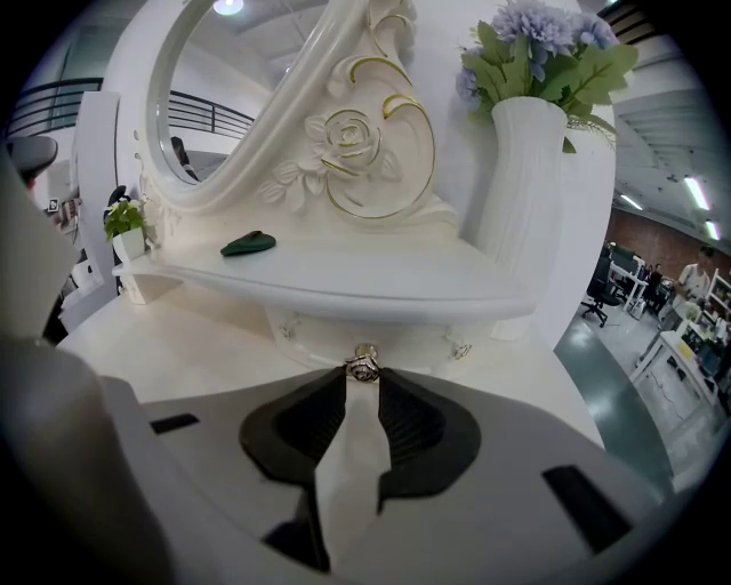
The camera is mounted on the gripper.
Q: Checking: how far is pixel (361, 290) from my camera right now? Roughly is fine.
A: 8 cm.
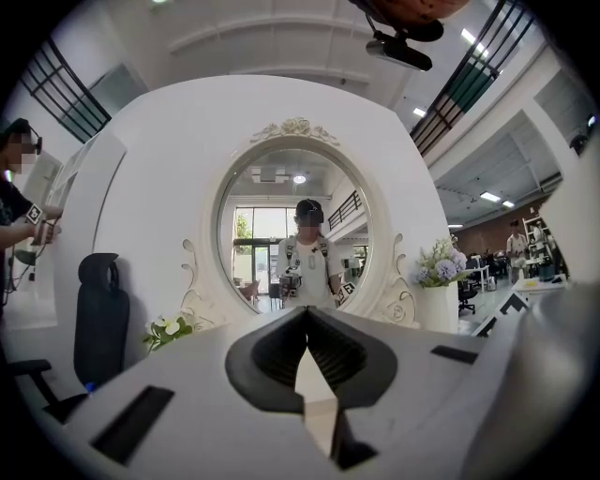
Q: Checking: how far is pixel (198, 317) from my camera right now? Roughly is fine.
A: 27 cm.
